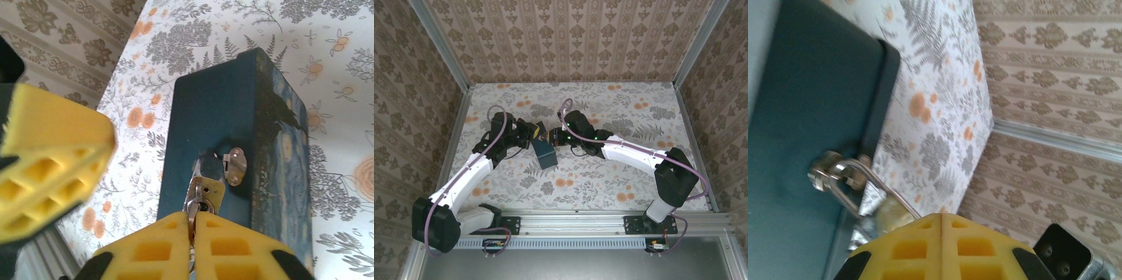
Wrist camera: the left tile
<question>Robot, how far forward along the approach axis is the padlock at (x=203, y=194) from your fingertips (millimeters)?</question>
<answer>16 mm</answer>
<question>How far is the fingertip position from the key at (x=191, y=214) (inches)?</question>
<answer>0.3 in</answer>
